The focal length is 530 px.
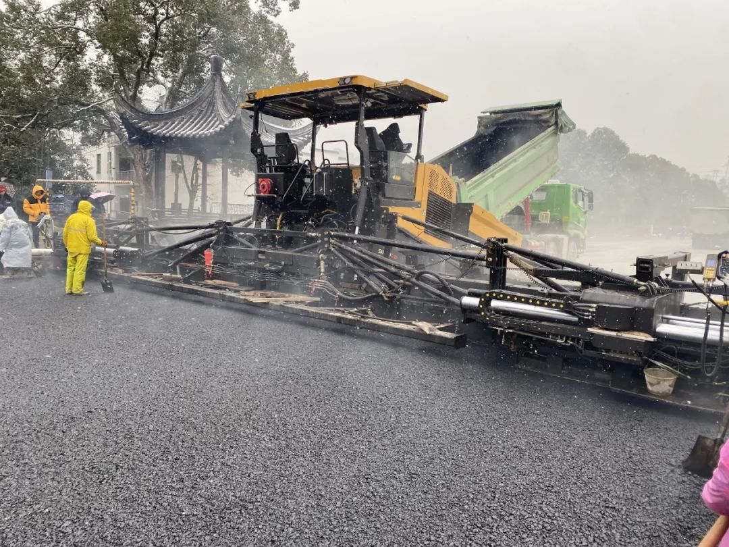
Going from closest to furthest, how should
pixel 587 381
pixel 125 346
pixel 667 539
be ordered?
pixel 667 539, pixel 587 381, pixel 125 346

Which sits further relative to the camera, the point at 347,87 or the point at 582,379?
the point at 347,87

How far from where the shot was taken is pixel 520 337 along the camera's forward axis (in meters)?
3.69

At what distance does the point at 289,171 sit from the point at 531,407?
13.9 feet

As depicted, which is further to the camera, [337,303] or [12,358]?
[337,303]

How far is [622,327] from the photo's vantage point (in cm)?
314

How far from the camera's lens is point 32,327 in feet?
16.6

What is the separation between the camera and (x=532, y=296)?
3654 mm

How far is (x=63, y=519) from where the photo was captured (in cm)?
204

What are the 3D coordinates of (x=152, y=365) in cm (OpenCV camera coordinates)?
(-155, 68, 392)

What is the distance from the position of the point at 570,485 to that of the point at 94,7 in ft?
59.1

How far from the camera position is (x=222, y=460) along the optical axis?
99.5 inches

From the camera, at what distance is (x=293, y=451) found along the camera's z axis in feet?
8.65

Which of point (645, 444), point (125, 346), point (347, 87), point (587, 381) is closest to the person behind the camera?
point (645, 444)

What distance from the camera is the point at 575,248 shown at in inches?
499

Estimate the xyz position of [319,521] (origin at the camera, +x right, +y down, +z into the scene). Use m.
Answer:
(-0.17, 0.96, 2.08)

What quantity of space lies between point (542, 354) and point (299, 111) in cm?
453

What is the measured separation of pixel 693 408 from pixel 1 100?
17603 mm

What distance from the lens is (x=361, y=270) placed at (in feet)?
16.8

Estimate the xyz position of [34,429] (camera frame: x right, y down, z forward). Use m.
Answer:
(-1.74, 0.82, 2.82)

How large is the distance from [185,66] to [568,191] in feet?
42.7

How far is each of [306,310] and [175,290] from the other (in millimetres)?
2161

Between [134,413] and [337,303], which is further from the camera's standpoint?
[337,303]
